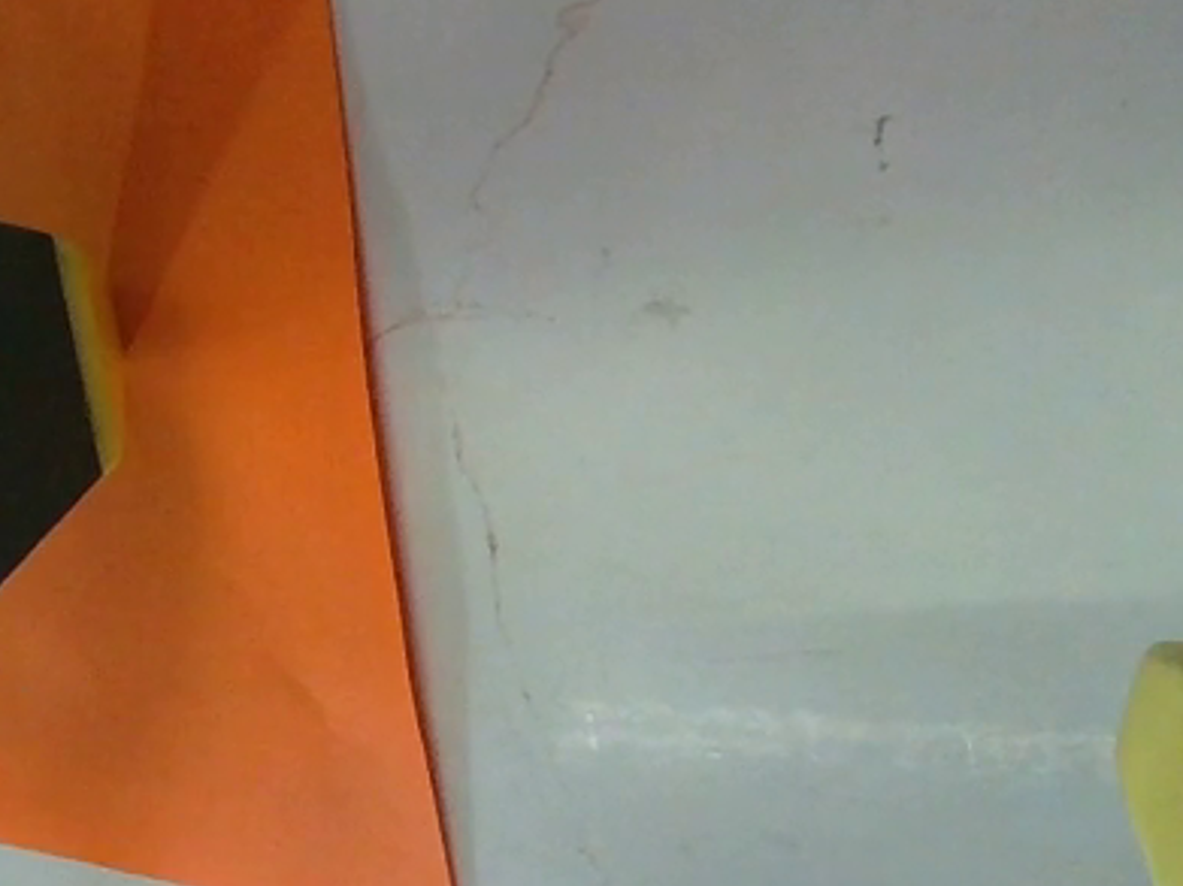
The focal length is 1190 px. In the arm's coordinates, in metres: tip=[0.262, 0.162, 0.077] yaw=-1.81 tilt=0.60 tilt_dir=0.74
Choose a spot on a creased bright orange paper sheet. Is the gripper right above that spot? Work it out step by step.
Creased bright orange paper sheet: pixel (49, 16)
Going straight down, the gripper lands at: (786, 483)
Error right in the picture ≈ -0.131 m
Error up in the picture ≈ 0.062 m
Picture right, in the arm's axes = (cos(yaw), sin(yaw)) = (cos(-1.81), sin(-1.81)) = (-0.237, -0.972)
Picture up, in the arm's axes = (-sin(yaw), cos(yaw)) = (0.972, -0.237)
Move = error right × picture right + error up × picture up = -0.131 × (-0.237, -0.972) + 0.062 × (0.972, -0.237) = (0.091, 0.113) m
Goal = tip + move = (0.262, 0.162) + (0.091, 0.113) = (0.353, 0.275) m
Length of the move = √(0.091² + 0.113²) = 0.145 m
Lined up (within 0.02 m)? 0.145 ≥ 0.02, so no
